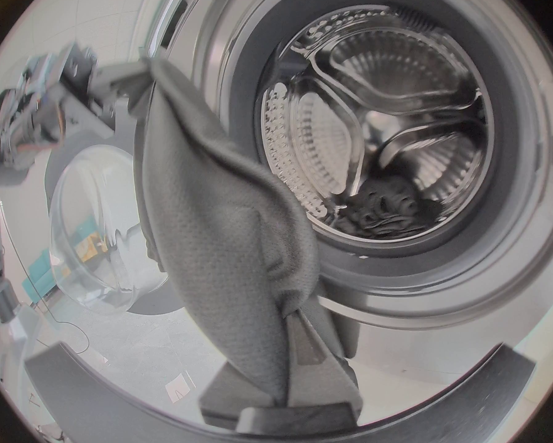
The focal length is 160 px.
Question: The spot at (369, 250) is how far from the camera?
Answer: 20.5 cm

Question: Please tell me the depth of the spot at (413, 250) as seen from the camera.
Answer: 15.6 cm

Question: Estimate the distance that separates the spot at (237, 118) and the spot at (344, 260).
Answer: 23.7 cm

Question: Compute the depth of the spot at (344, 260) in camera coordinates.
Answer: 20.4 cm

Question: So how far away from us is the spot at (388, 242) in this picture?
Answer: 19.6 cm

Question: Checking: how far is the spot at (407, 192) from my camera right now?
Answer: 20.6 cm

